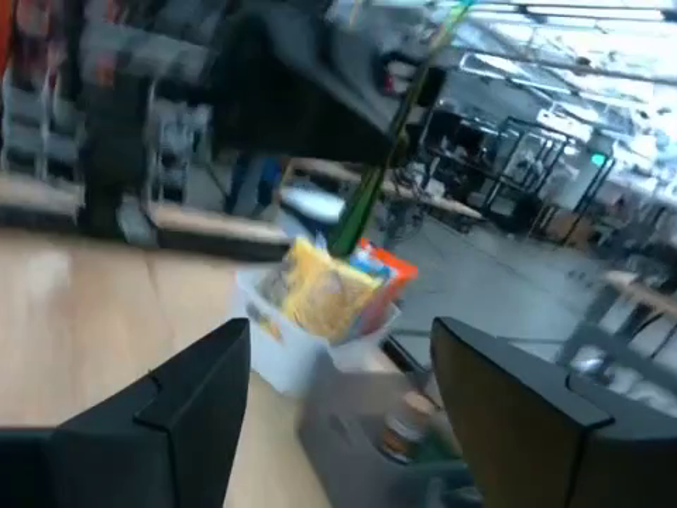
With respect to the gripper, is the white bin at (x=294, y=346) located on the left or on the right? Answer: Left.
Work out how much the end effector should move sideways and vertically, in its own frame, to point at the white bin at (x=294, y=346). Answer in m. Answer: Left: 0.014 m; down: 0.188 m.
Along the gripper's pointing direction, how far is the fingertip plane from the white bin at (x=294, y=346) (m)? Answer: 0.299 m.
